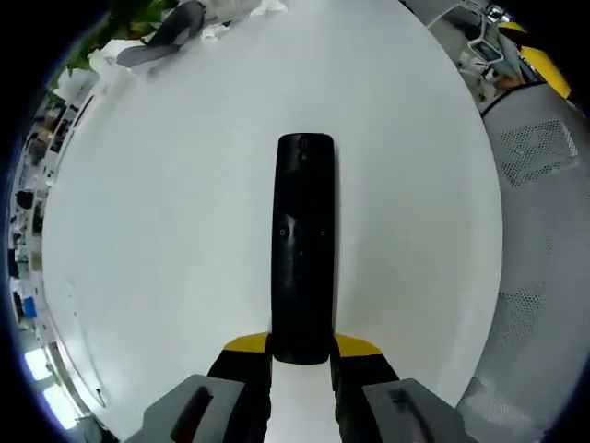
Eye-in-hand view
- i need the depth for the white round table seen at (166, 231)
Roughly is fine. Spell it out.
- Thirteen centimetres
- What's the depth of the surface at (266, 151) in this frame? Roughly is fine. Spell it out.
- Thirteen centimetres
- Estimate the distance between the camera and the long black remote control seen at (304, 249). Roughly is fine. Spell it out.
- Eleven centimetres
